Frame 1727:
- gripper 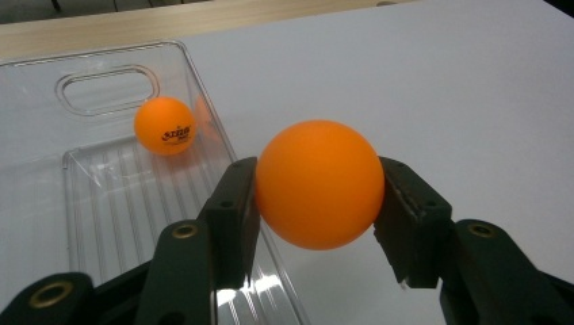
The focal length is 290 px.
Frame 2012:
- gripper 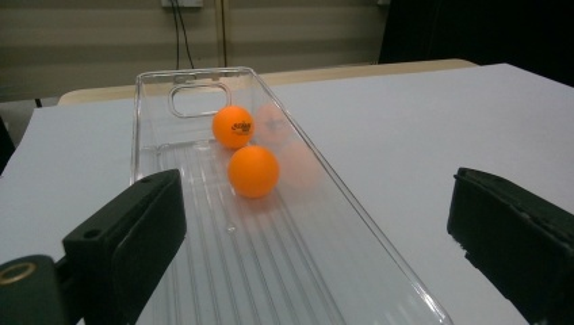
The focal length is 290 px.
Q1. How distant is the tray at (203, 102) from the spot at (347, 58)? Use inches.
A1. 66 in.

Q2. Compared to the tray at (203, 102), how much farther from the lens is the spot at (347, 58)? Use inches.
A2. 59 in.

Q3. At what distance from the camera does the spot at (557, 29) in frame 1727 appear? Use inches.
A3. 17 in.

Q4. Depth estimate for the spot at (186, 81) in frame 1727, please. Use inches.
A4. 8 in.

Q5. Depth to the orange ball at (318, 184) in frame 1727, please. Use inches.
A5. 3 in.

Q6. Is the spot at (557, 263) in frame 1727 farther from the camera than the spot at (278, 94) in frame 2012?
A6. No.

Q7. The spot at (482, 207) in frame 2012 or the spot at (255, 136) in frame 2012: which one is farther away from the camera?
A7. The spot at (255, 136) in frame 2012.

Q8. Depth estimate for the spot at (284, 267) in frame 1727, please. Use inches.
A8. 7 in.

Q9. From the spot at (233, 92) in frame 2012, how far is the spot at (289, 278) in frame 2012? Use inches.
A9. 7 in.

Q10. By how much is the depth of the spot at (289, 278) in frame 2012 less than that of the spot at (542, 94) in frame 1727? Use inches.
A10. 5 in.

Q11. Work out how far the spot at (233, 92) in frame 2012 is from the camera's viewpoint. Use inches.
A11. 11 in.

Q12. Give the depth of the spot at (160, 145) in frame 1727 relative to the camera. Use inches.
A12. 8 in.

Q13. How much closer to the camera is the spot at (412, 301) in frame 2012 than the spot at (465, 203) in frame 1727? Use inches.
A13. 2 in.

